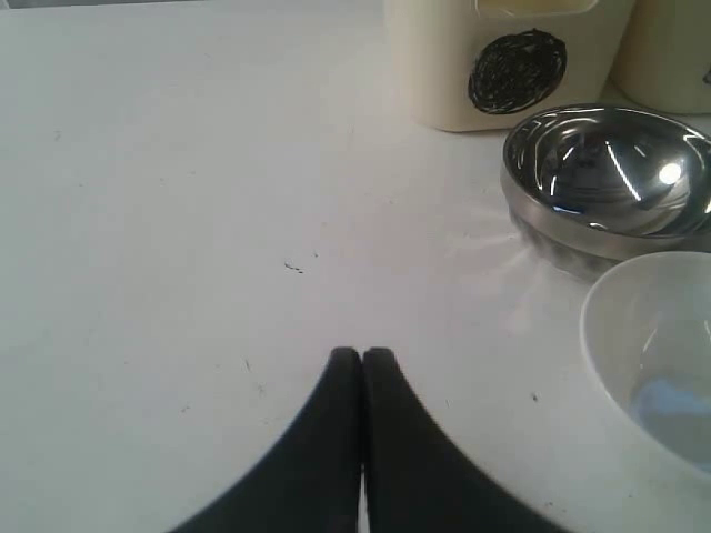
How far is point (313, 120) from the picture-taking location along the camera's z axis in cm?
42.6

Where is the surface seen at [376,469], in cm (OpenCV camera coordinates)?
(0.3, 3.1, 7.4)

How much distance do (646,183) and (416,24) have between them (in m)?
0.164

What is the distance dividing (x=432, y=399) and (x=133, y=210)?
0.713 ft

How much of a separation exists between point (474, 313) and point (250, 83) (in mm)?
305

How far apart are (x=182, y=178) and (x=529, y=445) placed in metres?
0.267

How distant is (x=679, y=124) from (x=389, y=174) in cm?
16.8

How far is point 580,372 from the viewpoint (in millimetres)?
248

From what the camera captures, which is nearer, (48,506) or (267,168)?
(48,506)

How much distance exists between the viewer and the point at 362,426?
0.294 ft

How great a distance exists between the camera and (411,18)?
0.343 metres

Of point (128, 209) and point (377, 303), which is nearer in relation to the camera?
point (377, 303)

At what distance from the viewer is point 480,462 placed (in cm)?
21.7

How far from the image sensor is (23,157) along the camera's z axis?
38.7cm

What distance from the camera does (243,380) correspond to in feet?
0.809

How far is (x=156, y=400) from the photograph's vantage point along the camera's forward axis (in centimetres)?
23.9

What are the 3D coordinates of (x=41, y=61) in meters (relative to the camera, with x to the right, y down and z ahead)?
(-0.289, -0.168, 0.513)

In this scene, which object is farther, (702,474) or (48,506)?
(48,506)

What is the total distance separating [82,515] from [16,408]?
0.209 feet

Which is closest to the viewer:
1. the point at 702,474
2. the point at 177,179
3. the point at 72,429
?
the point at 702,474

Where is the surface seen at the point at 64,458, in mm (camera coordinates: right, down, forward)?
(-115, 86, 219)

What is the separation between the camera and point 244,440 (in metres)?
0.225

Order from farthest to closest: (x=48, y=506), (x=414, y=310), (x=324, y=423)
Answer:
(x=414, y=310)
(x=48, y=506)
(x=324, y=423)
